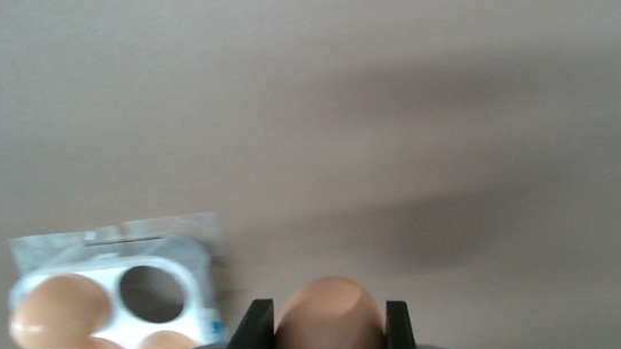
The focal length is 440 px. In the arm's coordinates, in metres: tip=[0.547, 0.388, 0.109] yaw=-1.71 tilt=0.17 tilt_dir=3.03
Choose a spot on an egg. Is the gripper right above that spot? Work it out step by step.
Egg: pixel (330, 329)
Going straight down, the gripper lands at: (331, 325)
Offset right in the picture ≈ 0.001 m
Offset up in the picture ≈ 0.009 m
Picture right, in the arm's axes = (cos(yaw), sin(yaw)) = (cos(-1.71), sin(-1.71)) = (-0.139, -0.990)
Picture up, in the arm's axes = (-sin(yaw), cos(yaw)) = (0.990, -0.139)
Move = offset right × picture right + offset up × picture up = 0.001 × (-0.139, -0.990) + 0.009 × (0.990, -0.139) = (0.009, -0.002) m
New position = tip + move = (0.547, 0.388) + (0.009, -0.002) = (0.556, 0.386) m
Distance to move = √(0.009² + (-0.002)²) = 0.009 m
Lined up (within 0.02 m)? 0.009 < 0.02, so yes
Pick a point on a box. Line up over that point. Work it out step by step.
Box: pixel (206, 283)
Going straight down, the gripper lands at: (331, 325)
Offset right in the picture ≈ -0.081 m
Offset up in the picture ≈ -0.040 m (as if seen from straight overhead; perspective puts the point's pixel above the landing spot)
Picture right, in the arm's axes = (cos(yaw), sin(yaw)) = (cos(-1.71), sin(-1.71)) = (-0.139, -0.990)
Picture up, in the arm's axes = (-sin(yaw), cos(yaw)) = (0.990, -0.139)
Move = offset right × picture right + offset up × picture up = -0.081 × (-0.139, -0.990) + (-0.040) × (0.990, -0.139) = (-0.028, 0.086) m
New position = tip + move = (0.547, 0.388) + (-0.028, 0.086) = (0.519, 0.474) m
Distance to move = √((-0.028)² + 0.086²) = 0.090 m
Lined up to begin with (within 0.02 m)? 0.090 ≥ 0.02, so no
